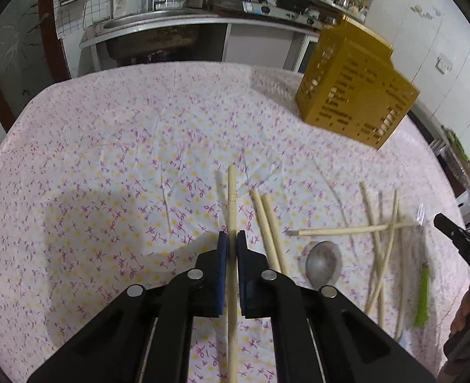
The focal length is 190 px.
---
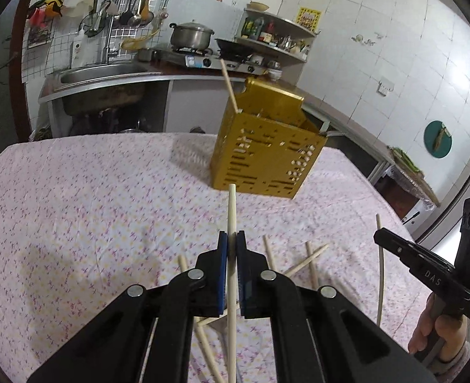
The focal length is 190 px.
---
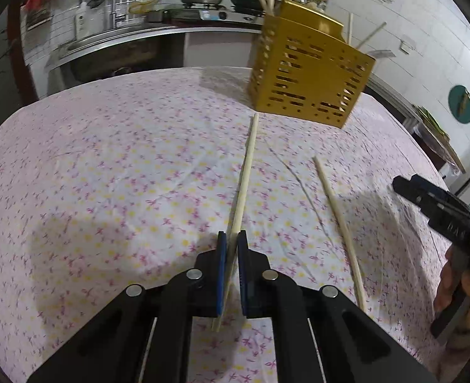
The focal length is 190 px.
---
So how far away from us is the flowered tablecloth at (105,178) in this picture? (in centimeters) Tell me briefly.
Maybe 13.9 centimetres.
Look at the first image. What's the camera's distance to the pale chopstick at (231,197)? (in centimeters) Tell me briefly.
About 14.5 centimetres from the camera.
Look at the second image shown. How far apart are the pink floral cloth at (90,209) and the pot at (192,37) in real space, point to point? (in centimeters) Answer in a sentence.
I'd say 112.1 centimetres.
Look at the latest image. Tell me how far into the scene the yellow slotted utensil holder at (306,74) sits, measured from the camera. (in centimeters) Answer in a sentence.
I'd estimate 20.0 centimetres.
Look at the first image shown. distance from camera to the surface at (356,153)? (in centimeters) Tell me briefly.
Roughly 23.1 centimetres from the viewpoint.
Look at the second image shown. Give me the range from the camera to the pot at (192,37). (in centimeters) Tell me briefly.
Maybe 84.1 centimetres.
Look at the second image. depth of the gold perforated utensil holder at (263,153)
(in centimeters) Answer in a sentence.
I'd estimate 27.4 centimetres.
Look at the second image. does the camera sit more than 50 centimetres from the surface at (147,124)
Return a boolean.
true
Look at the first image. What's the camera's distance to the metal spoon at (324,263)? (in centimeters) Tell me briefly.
14.3 centimetres from the camera.
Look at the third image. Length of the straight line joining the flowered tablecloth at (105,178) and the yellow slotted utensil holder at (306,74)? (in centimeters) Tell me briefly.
About 25.0 centimetres.
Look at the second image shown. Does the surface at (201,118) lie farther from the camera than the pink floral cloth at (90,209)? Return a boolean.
true
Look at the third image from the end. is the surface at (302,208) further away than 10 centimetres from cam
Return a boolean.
true
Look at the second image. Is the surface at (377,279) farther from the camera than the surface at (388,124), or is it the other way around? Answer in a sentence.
My answer is the surface at (388,124).
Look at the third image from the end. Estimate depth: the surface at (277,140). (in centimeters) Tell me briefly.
Roughly 20.7 centimetres.
